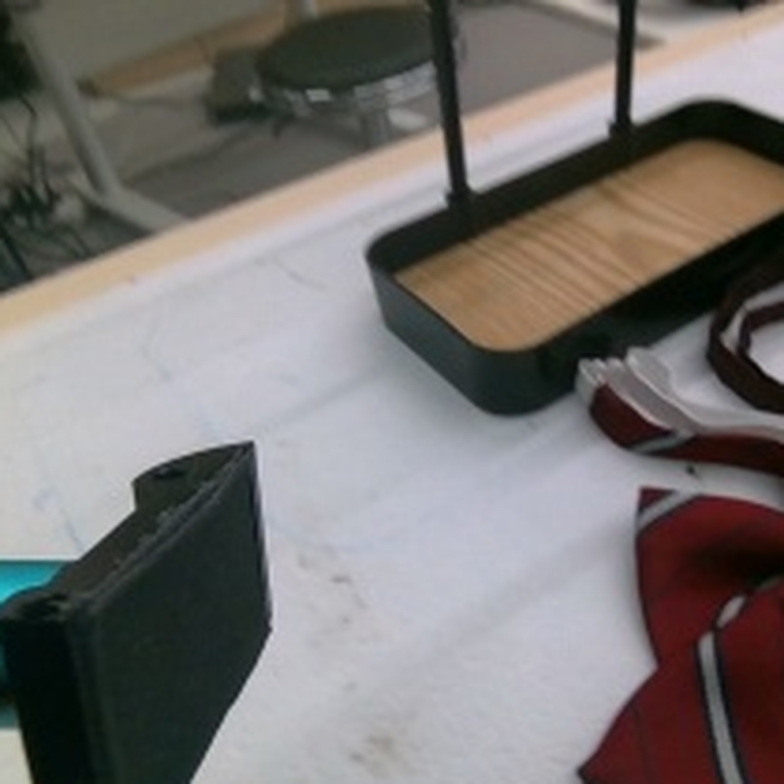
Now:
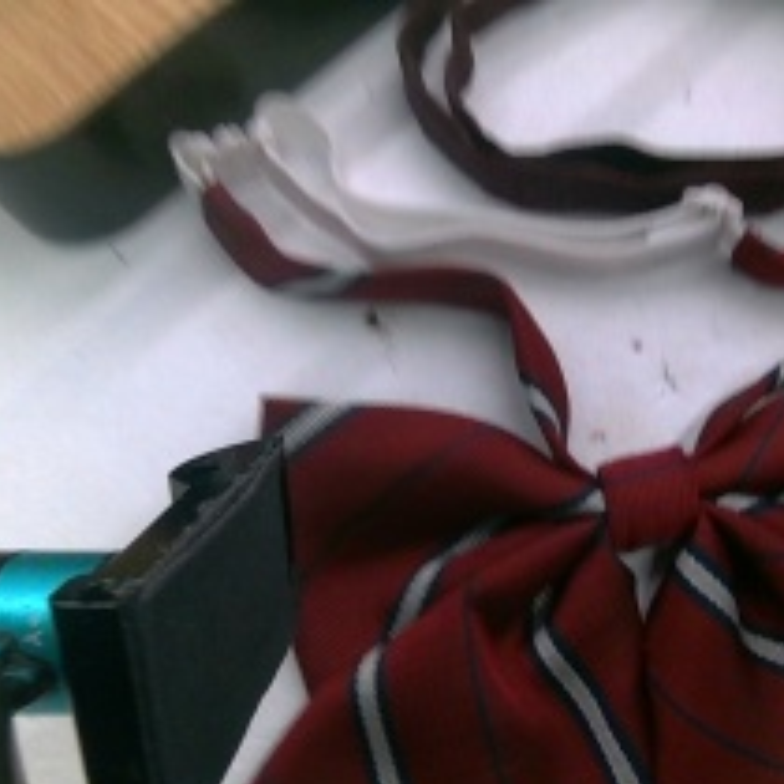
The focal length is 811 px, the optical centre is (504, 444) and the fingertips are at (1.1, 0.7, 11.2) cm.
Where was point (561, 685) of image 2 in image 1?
out of view
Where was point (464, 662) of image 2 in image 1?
[772, 639]
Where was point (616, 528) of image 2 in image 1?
out of view
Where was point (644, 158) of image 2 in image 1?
out of view
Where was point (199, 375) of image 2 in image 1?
[581, 488]
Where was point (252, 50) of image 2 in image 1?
[617, 329]
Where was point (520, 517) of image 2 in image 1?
out of view
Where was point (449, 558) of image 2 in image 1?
[754, 591]
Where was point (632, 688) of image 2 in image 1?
out of view
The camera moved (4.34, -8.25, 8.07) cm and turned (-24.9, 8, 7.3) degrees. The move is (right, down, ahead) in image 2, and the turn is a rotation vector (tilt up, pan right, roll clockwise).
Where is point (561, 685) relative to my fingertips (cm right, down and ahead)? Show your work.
Match in image 1: out of view, so can't triangulate
Depth by eye ~ 13.1 cm
Right of the camera = (x - centre x) * depth / focal length = (561 - 504) * 13.1 / 811 = 0.9 cm
Down from the camera = (y - centre y) * depth / focal length = (685 - 444) * 13.1 / 811 = 3.9 cm
Offset = (right, down, depth) - fingertips = (0.9, 3.9, 13.1) - (1.1, 0.7, 11.2) = (-0.2, 3.2, 1.9) cm
Would closing now pinch that exact spot? no
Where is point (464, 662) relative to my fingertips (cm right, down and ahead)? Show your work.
Match in image 1: (772, 639)
Lens distortion: small
Corrected for the turn = (772, 639) rotated by (24.9, -8, -7.3) degrees = (649, 253)
Shift in y = 253 - 662 = -409 px
Pixels from centre = 253 - 444 = -191 px
Depth = (focal length * move down - pixels from centre * move ahead) / shift = (811 * (-8.25) - (-191) * 8.07) / (-409) = (-6690.75 - (-1541.37)) / (-409) = -5149.38 / (-409) = 12.6 cm
Right of the camera = (x - centre x) * depth / focal length = (464 - 504) * 12.6 / 811 = -0.6 cm
Down from the camera = (y - centre y) * depth / focal length = (662 - 444) * 12.6 / 811 = 3.4 cm
Offset = (right, down, depth) - fingertips = (-0.6, 3.4, 12.6) - (1.1, 0.7, 11.2) = (-1.7, 2.7, 1.4) cm
Would closing now pinch that exact spot? no
